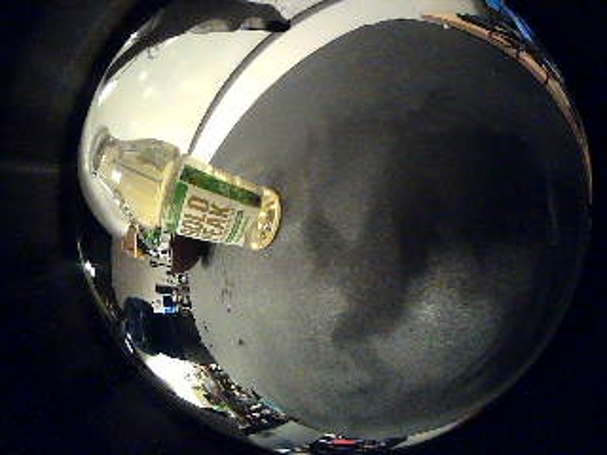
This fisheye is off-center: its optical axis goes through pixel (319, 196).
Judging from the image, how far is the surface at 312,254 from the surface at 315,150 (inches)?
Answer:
4.4 inches
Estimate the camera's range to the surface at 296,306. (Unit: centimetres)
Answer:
10.6 centimetres
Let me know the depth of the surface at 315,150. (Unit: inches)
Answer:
6.5 inches
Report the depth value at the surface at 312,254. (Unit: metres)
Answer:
0.118 metres
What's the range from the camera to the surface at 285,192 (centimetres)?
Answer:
16.7 centimetres
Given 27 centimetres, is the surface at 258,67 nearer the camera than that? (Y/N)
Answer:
N
